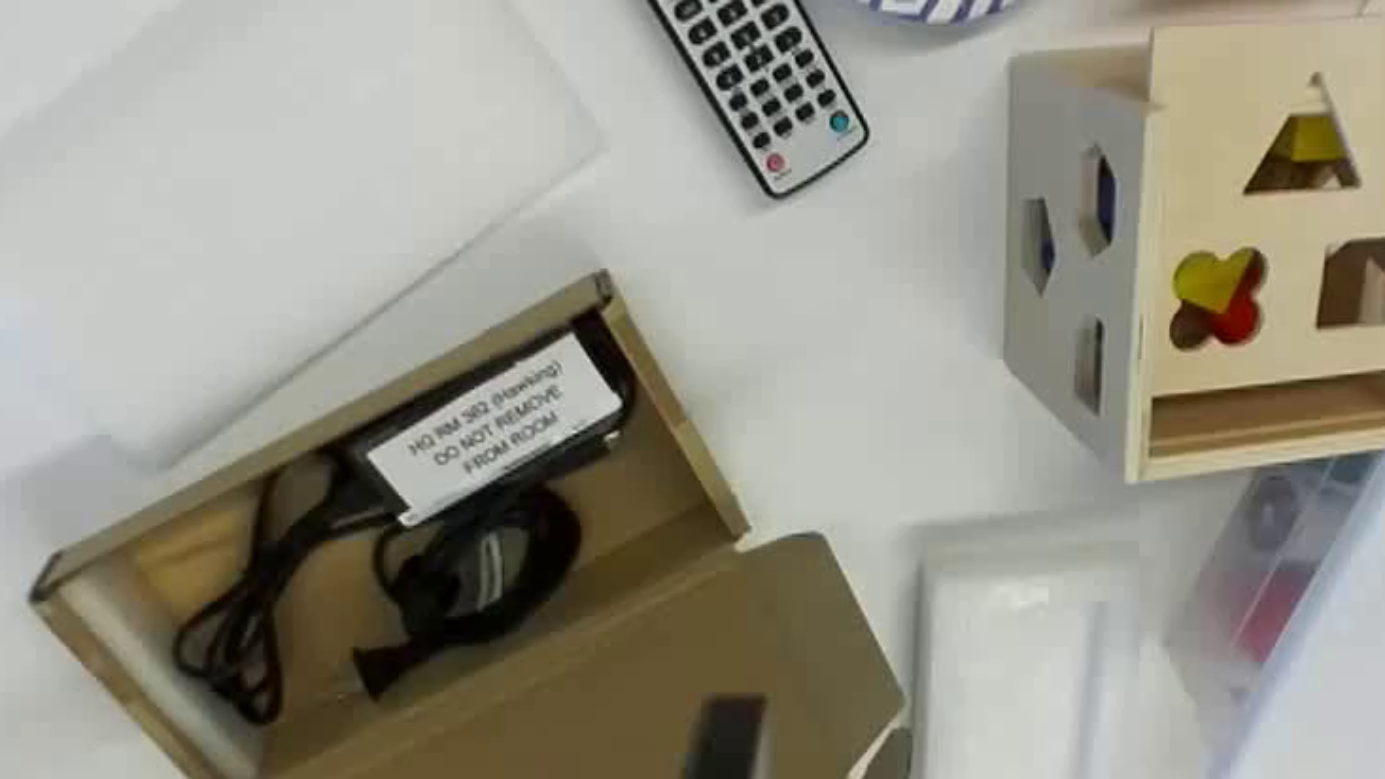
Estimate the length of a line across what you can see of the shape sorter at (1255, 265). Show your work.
True size ~ 16.2 cm
Opposite edges: (1240, 21), (1269, 464)
Size in pixels = sqrt((1269 - 1240)**2 + (464 - 21)**2) = 444 px
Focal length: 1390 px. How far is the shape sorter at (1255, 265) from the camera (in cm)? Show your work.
Depth = focal length * true size / size in pixels = 1390 * 16.2 / 444 = 50.7 cm
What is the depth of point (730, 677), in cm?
58.7
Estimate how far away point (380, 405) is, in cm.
56.5
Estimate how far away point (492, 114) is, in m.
0.55
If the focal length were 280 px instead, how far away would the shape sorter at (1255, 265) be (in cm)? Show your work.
Depth = focal length * true size / size in pixels = 280 * 16.2 / 444 = 10.2 cm
